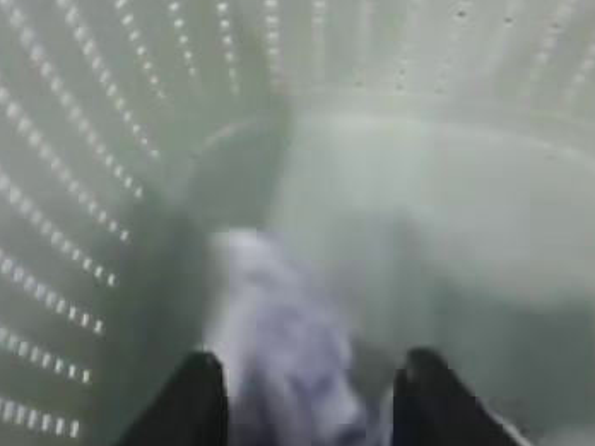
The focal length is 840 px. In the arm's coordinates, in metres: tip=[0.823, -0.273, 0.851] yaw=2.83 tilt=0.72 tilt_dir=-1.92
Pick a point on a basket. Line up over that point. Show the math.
Basket: pixel (525, 94)
Spot straight below the gripper: (305, 377)
Offset right in the picture ~ 0.054 m
Offset up in the picture ~ 0.069 m
Picture right, in the arm's axes = (cos(yaw), sin(yaw)) = (cos(2.83), sin(2.83)) = (-0.952, 0.307)
Picture up, in the arm's axes = (-sin(yaw), cos(yaw)) = (-0.307, -0.952)
Move = offset right * picture right + offset up * picture up = 0.054 * (-0.952, 0.307) + 0.069 * (-0.307, -0.952) = (-0.073, -0.049) m
Goal = tip + move = (0.823, -0.273) + (-0.073, -0.049) = (0.750, -0.322) m
Length of the move = sqrt((-0.073)**2 + (-0.049)**2) = 0.088 m
Lined up to begin with (within 0.02 m)? 0.088 >= 0.02, so no
